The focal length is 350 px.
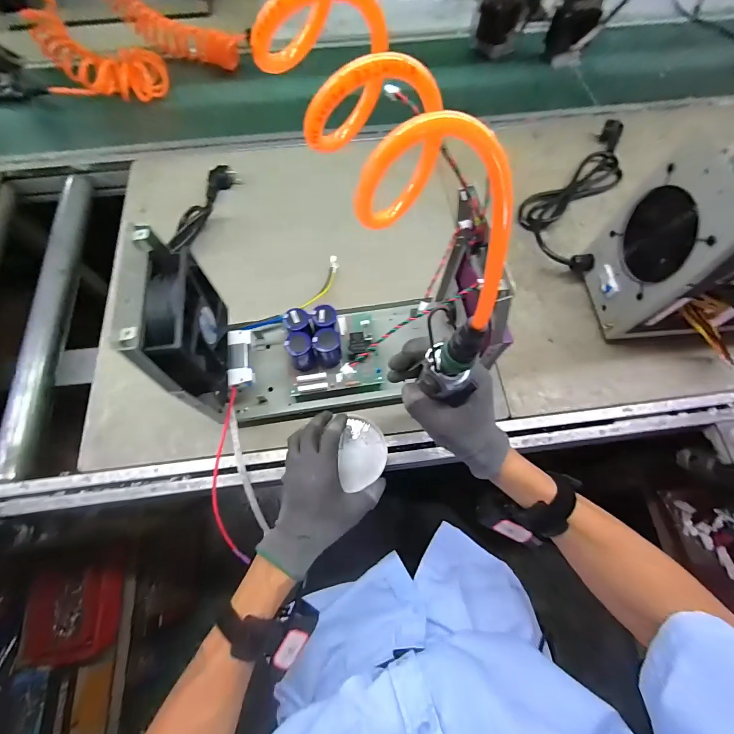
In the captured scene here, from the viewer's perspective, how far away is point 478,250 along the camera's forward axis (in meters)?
0.34

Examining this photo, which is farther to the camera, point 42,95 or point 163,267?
point 42,95

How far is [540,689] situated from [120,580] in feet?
2.71

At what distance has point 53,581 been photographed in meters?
0.71

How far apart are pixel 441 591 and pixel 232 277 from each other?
55.8 centimetres

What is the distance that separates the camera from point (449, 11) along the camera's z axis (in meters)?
0.94

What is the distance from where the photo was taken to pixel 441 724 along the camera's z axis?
0.28 metres

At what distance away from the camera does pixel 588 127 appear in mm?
727

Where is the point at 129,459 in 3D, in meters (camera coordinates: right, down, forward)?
(-0.332, 0.129, 0.495)

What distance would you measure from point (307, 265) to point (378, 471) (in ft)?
1.21

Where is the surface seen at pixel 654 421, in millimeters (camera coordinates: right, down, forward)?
(408, 77, 503)

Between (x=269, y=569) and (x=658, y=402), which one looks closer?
(x=269, y=569)

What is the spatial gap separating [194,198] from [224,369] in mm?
474

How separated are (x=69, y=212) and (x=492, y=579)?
1.00 metres

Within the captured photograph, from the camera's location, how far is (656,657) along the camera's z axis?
28.7 cm

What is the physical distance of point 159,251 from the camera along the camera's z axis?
14.47 inches

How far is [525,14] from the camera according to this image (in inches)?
31.82

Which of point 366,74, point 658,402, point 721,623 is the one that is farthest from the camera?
point 658,402

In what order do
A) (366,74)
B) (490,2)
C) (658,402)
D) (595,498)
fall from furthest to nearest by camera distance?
(595,498) > (490,2) > (658,402) > (366,74)

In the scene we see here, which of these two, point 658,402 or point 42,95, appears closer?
point 658,402

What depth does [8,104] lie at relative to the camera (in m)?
0.80

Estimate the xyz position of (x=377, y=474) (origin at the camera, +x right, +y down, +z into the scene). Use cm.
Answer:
(1.3, 13.5, 44.5)

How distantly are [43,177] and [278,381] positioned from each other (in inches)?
29.53
